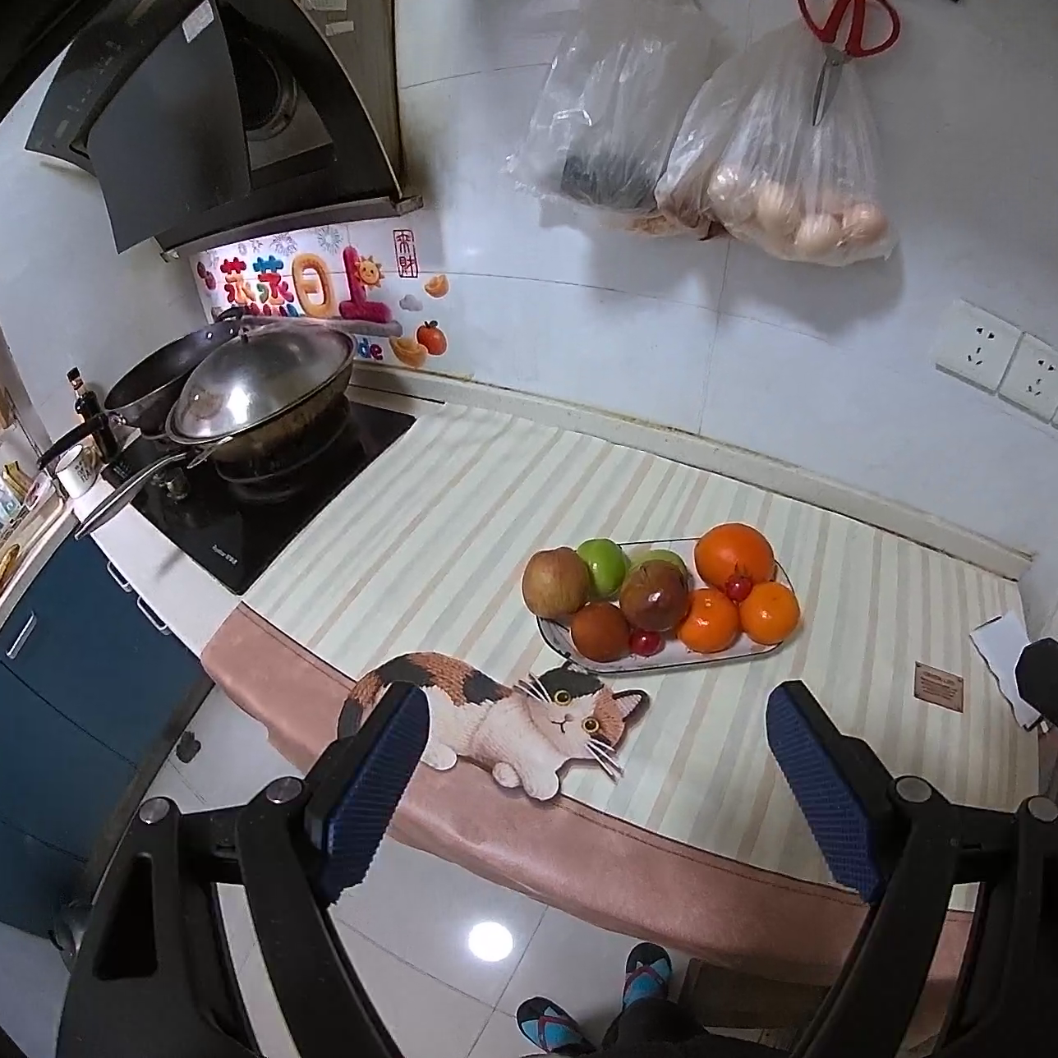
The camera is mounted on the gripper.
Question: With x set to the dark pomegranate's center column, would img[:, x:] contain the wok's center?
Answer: No.

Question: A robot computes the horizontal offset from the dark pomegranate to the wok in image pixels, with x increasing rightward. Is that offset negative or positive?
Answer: Negative.

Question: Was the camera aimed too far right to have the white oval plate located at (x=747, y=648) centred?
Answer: No.

